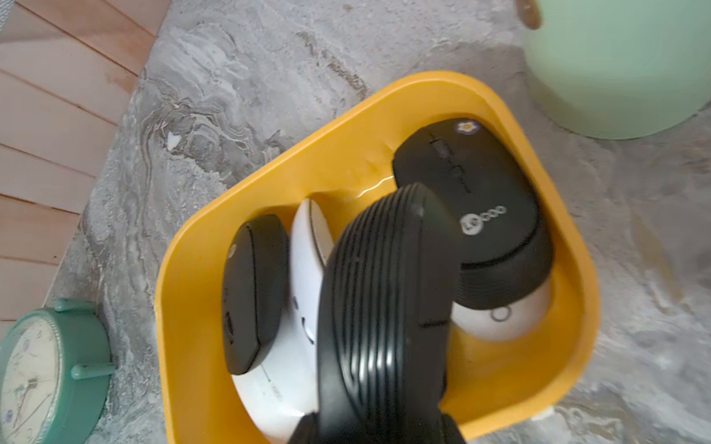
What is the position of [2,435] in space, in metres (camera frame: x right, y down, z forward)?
(-0.311, 0.177, 0.367)

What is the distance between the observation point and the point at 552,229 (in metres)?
0.171

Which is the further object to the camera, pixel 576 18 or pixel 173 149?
pixel 173 149

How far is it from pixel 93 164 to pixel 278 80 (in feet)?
1.021

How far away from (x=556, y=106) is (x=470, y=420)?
168mm

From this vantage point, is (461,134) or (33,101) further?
(33,101)

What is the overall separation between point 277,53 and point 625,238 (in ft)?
1.043

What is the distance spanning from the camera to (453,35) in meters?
0.283

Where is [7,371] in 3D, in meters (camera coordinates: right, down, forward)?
(-0.329, 0.133, 0.393)

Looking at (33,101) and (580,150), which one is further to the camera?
(33,101)

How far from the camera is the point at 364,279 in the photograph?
8.2 cm

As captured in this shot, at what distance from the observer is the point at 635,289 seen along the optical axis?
0.197m

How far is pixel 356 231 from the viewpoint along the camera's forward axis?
0.089 meters

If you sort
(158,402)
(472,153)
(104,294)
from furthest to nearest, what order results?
(104,294), (158,402), (472,153)

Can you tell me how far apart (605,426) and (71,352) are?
407 mm

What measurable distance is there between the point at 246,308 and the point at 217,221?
2.86 inches

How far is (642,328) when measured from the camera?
19.2 centimetres

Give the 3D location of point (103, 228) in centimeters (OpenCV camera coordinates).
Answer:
(-26.9, 0.6, 43.4)

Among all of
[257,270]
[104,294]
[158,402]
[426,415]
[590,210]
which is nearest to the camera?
[426,415]

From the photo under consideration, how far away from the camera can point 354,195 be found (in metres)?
0.288

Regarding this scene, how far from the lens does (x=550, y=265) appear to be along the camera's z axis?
6.84 inches

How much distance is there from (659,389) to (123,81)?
0.608m

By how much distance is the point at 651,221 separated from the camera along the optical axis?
0.200 metres
